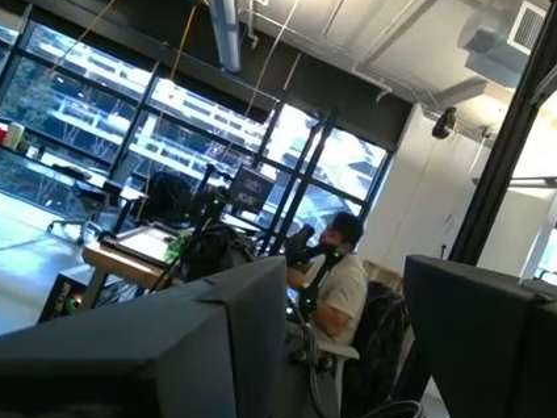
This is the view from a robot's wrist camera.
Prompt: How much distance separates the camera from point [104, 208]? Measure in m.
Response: 4.437 m.

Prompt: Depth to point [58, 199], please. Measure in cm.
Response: 459.0 cm.

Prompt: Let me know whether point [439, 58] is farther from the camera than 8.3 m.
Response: No.

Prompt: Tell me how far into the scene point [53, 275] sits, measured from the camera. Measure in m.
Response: 3.700 m.

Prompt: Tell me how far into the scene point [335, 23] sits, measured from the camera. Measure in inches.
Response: 159.0 in.

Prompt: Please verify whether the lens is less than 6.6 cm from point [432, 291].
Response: No.

